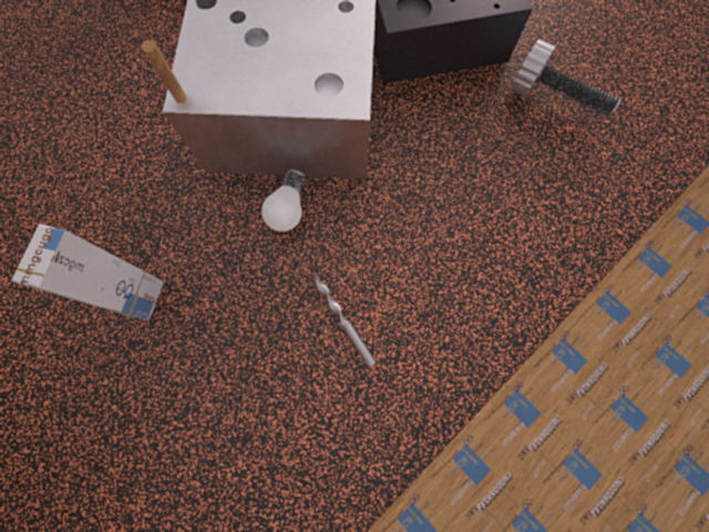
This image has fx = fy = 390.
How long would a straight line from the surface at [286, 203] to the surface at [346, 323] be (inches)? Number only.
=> 4
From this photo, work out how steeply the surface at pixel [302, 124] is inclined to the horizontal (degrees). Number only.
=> 90
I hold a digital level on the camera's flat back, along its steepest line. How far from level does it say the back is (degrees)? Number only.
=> 17
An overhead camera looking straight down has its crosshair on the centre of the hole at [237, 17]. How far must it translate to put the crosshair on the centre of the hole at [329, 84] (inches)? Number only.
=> 3
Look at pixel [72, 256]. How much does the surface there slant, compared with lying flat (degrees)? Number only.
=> 90
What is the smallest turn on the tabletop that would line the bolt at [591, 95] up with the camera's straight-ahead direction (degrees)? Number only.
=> 55
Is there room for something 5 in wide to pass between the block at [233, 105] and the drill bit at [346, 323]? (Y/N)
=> N
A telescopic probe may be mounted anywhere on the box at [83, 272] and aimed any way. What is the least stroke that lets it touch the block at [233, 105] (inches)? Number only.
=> 4
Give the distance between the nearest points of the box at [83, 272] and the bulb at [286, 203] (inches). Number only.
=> 3
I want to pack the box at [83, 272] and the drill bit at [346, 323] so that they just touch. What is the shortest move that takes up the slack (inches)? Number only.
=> 4
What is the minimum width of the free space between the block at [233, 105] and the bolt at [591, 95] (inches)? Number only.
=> 4
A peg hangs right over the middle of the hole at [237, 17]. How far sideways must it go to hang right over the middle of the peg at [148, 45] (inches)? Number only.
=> 3
